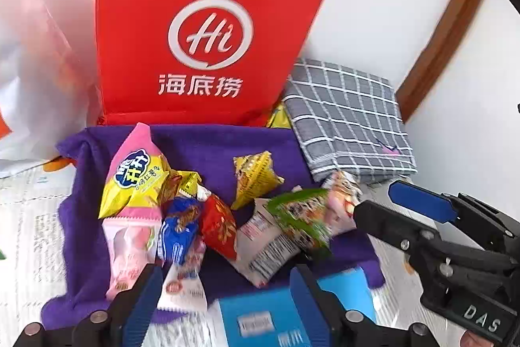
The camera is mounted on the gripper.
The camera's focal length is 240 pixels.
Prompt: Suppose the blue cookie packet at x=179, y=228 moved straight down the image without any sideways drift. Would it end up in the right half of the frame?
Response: No

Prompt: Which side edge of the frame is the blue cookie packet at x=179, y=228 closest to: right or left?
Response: Left

